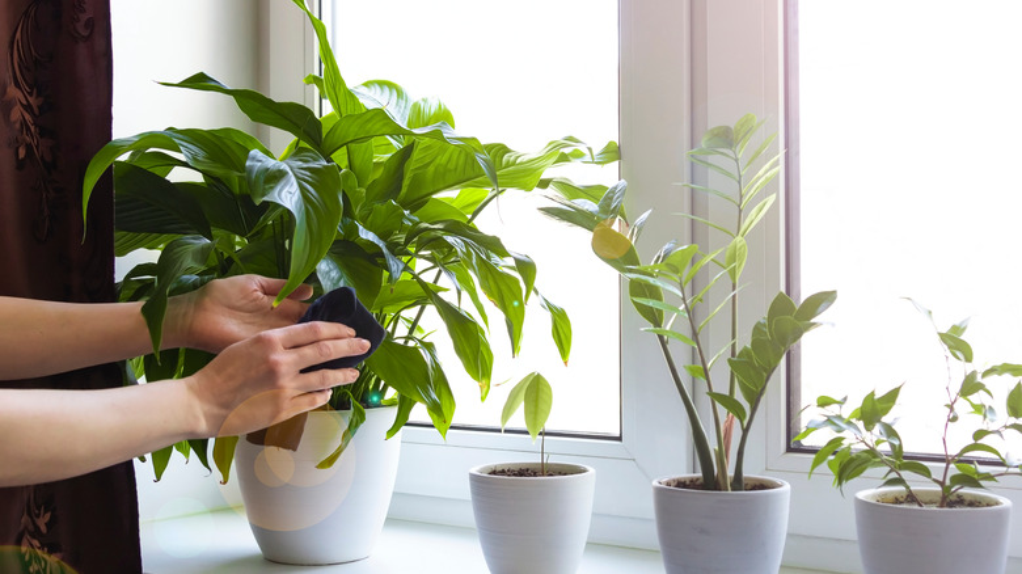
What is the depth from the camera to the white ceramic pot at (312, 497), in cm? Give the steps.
Edge pixels: (234, 473), (397, 473)
Actual size across the line of sight: about 21.6 cm
Apparent size = 397 - 234 = 163 px
Focal length: about 830 px
Distance from the camera = focal length * actual size / apparent size = 830 * 21.6 / 163 = 110.0 cm
